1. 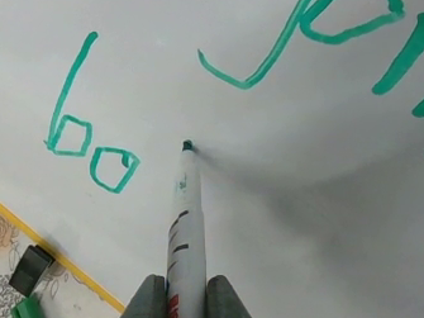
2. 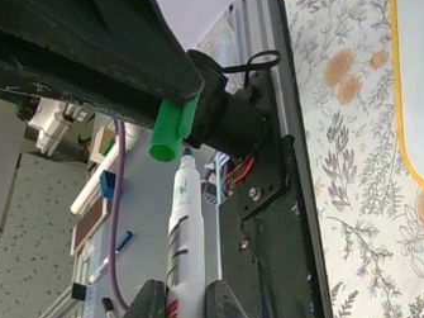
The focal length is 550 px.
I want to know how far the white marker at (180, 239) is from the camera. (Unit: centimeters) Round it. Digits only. 15
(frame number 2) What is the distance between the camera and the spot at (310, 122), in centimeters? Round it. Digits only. 57
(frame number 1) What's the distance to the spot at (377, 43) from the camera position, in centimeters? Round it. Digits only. 14
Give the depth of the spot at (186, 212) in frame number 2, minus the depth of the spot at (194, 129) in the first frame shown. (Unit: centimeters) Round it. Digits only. -3
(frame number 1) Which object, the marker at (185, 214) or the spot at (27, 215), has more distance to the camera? spot at (27, 215)
